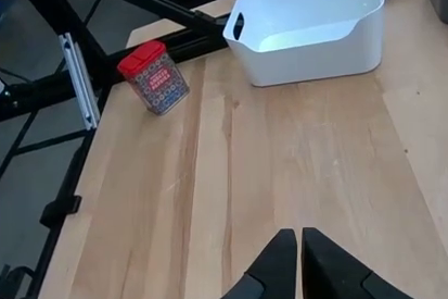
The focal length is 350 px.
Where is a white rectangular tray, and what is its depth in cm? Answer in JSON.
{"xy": [310, 33], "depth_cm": 53.0}
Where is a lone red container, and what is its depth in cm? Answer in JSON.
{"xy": [154, 76], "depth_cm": 49.0}
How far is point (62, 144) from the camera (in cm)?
217.3
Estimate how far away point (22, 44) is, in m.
3.201
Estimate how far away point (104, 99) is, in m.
0.608
